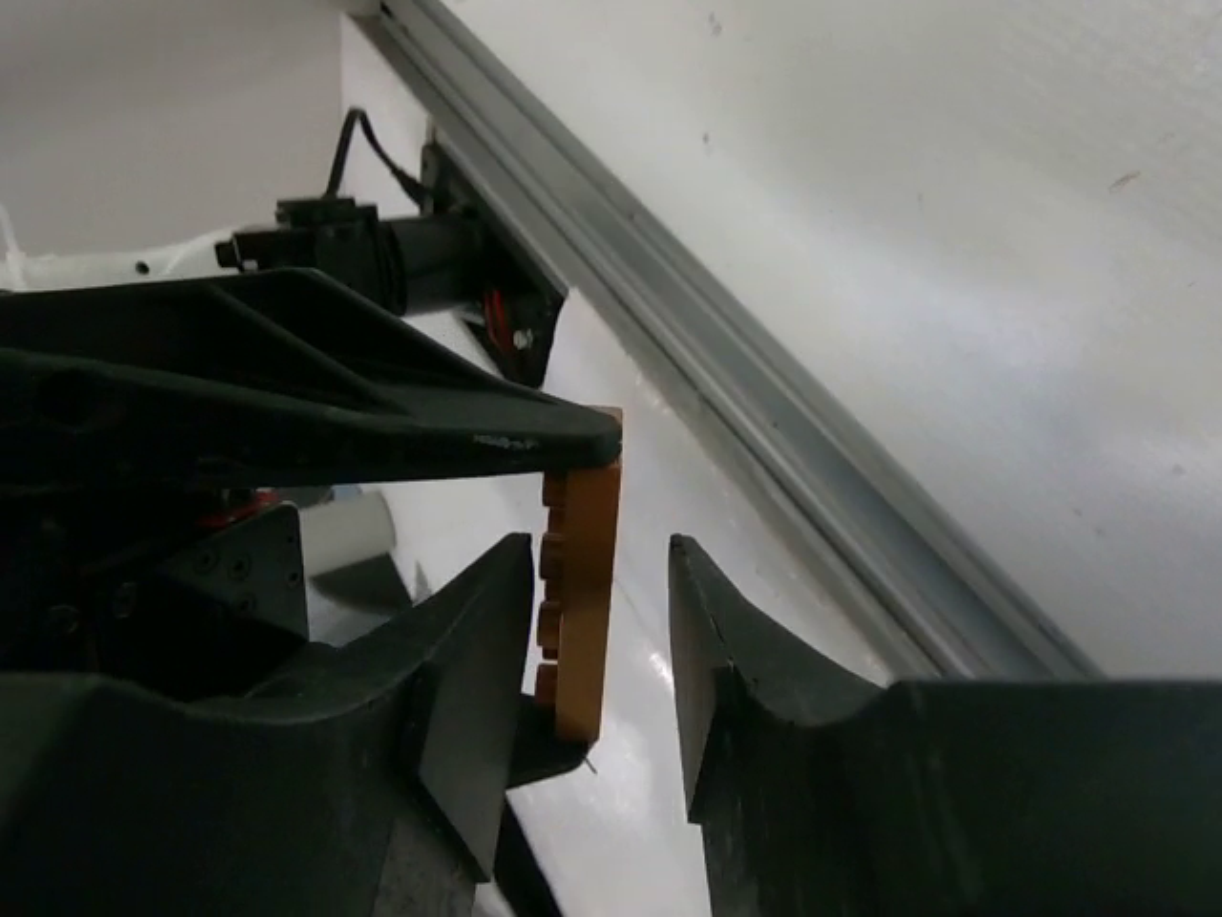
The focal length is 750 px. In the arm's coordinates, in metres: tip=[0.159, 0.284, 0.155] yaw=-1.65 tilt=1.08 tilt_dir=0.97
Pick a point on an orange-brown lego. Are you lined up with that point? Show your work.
Orange-brown lego: at (579, 497)
Going straight down, the gripper lands at: (598, 549)
Offset right in the image ≈ 0.006 m (as if seen from straight overhead; perspective puts the point's pixel left of the landing spot)
Offset up in the image ≈ 0.017 m
Image right, in the arm's axes = (cos(yaw), sin(yaw)) = (cos(-1.65), sin(-1.65)) = (-0.079, -0.997)
Image up, in the arm's axes = (-sin(yaw), cos(yaw)) = (0.997, -0.079)
Move = offset right × image right + offset up × image up = 0.006 × (-0.079, -0.997) + 0.017 × (0.997, -0.079) = (0.016, -0.007) m
Goal = tip + move = (0.159, 0.284) + (0.016, -0.007) = (0.175, 0.277) m
Distance to move = √(0.016² + (-0.007)²) = 0.017 m
Lined up (within 0.02 m)? 0.017 < 0.02, so yes
